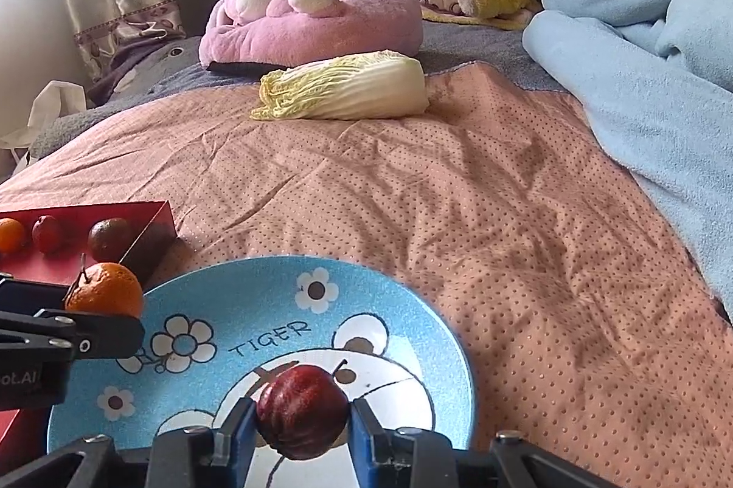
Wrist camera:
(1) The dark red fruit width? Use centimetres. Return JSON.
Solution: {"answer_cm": 2.8}
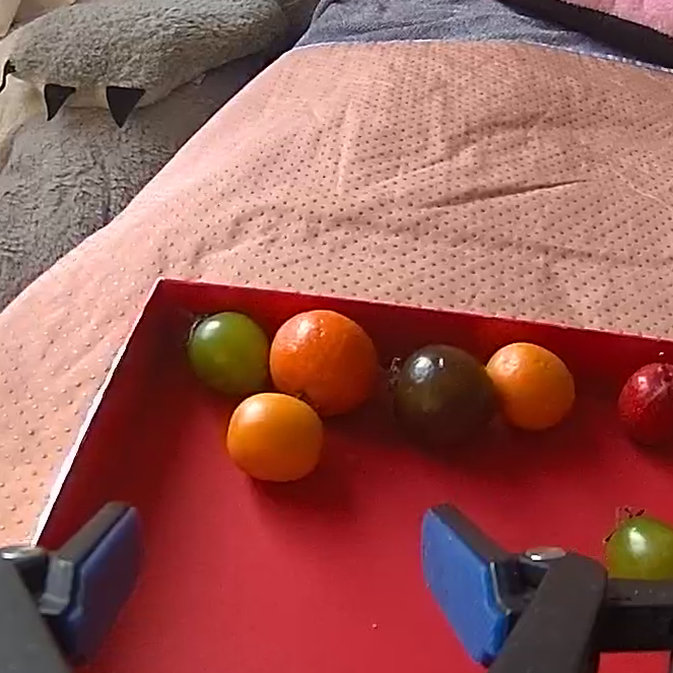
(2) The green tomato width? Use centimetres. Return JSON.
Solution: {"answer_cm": 3.1}
